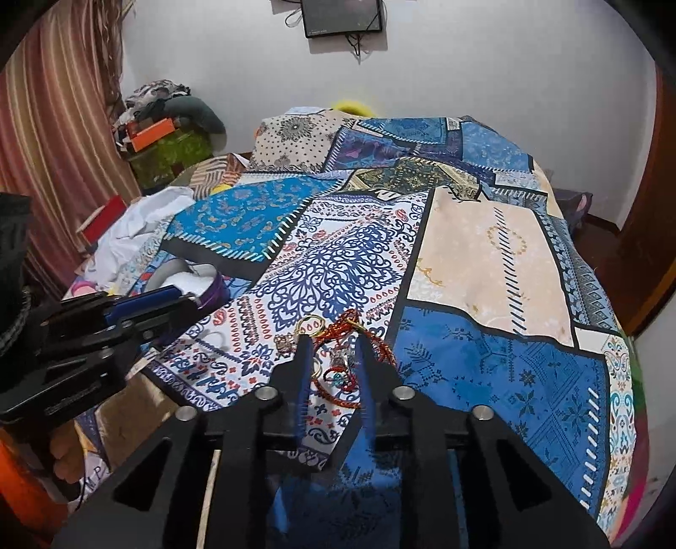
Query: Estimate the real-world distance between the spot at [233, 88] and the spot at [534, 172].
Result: approximately 164.9 cm
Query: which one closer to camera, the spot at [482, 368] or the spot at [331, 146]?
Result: the spot at [482, 368]
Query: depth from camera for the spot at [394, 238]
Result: approximately 23.7 cm
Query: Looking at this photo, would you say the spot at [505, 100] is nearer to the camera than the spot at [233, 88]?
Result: yes
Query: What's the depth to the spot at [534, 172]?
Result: approximately 46.6 cm
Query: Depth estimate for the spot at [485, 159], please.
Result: approximately 51.6 cm
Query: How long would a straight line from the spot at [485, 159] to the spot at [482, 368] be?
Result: approximately 59.2 cm
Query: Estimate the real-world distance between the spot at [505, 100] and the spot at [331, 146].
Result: approximately 116.3 cm
